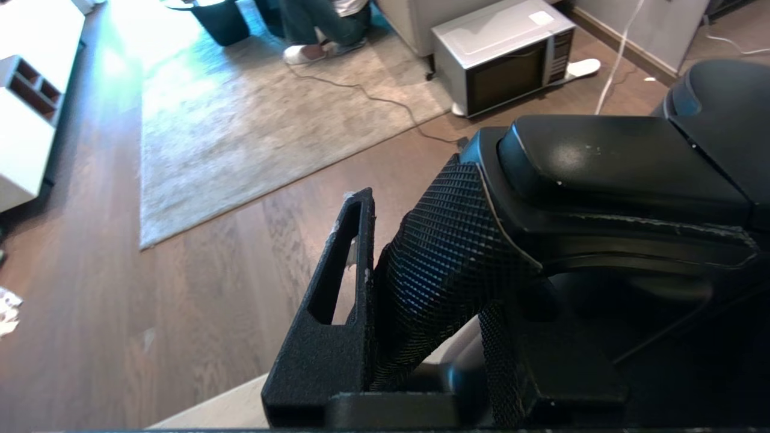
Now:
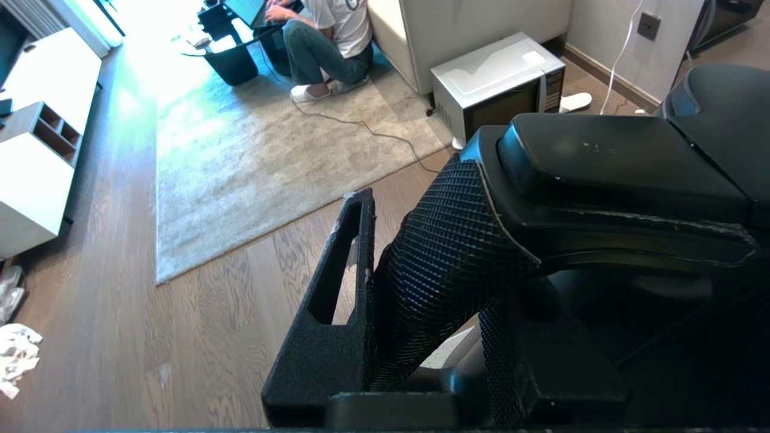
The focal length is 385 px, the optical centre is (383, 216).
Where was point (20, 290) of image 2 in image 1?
[0, 252]
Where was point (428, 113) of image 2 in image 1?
[428, 77]
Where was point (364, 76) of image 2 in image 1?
[361, 37]
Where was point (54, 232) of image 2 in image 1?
[33, 193]
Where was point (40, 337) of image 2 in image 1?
[19, 300]
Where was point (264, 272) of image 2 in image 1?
[253, 238]
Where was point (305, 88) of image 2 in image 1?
[300, 48]
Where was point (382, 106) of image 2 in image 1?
[379, 70]
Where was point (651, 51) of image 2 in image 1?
[666, 14]
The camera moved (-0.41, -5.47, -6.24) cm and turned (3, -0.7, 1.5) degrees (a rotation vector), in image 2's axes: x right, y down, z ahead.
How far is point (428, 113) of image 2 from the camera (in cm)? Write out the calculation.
Match in image 1: (428, 77)
Lens distortion: small
Corrected for the turn = (428, 77) rotated by (-3, 0.7, -1.5) degrees = (429, 98)
Shift in y = 98 - 113 = -15 px
Pixels from centre = 98 - 216 = -118 px
Depth = (focal length * move down - pixels from centre * move ahead) / shift = (385 * (-5.47) - (-118) * (-6.24)) / (-15) = (-2105.95 - 736.32) / (-15) = -2842.27 / (-15) = 189.5 cm
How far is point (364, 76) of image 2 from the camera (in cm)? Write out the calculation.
Match in image 1: (361, 37)
Lens distortion: small
Corrected for the turn = (361, 37) rotated by (-3, 0.7, -1.5) degrees = (362, 62)
Shift in y = 62 - 76 = -14 px
Pixels from centre = 62 - 216 = -154 px
Depth = (focal length * move down - pixels from centre * move ahead) / shift = (385 * (-5.47) - (-154) * (-6.24)) / (-14) = (-2105.95 - 960.96) / (-14) = -3066.91 / (-14) = 219.1 cm
